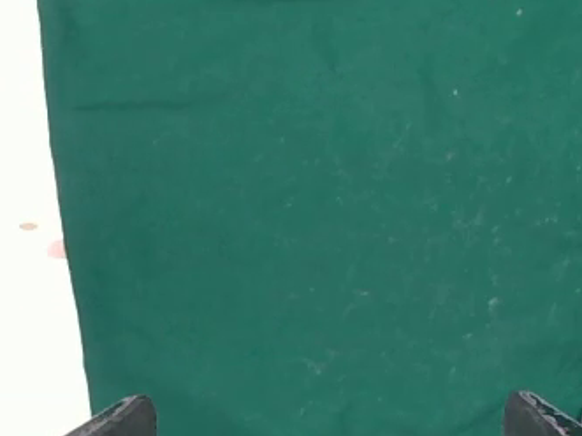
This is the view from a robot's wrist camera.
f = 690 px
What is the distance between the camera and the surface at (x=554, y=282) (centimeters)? 37.6 centimeters.
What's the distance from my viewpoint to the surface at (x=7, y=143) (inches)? 15.4 inches.
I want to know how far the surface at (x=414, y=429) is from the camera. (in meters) 0.364 meters.
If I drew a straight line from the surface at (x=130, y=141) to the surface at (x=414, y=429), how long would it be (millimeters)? 220 millimeters.
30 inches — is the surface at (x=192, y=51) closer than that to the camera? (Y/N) Y.
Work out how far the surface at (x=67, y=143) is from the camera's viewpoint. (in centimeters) 38.8 centimeters.
